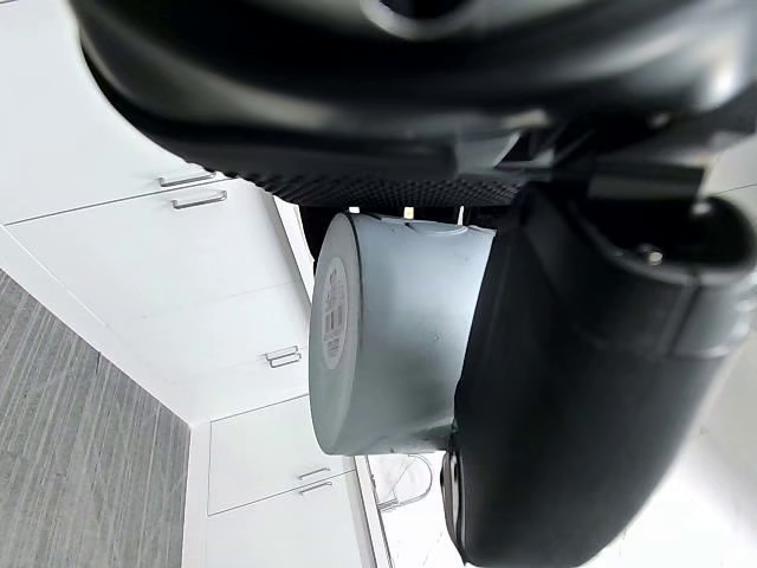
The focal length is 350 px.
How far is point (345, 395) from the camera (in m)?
0.087
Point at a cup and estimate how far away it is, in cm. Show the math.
Location: (390, 343)
Opposite edges: (371, 455), (410, 221)
Span in pixels = √((410 − 371)² + (455 − 221)²) = 237 px
Physical span ≈ 6.3 cm
Depth = focal length × physical span / span in pixels = 350 × 6.3 / 237 = 9.3 cm
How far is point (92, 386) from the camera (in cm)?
117.8
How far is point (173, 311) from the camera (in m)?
1.181
